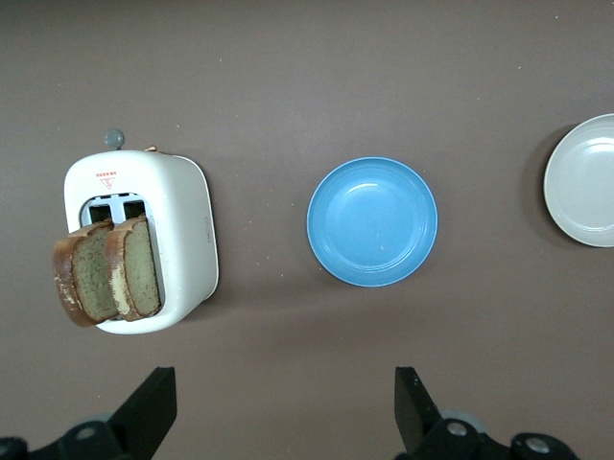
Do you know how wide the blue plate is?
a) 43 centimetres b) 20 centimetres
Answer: b)
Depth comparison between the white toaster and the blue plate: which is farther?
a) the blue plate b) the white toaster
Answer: a)
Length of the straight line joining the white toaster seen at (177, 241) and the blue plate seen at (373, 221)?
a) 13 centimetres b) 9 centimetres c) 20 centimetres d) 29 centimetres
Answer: d)
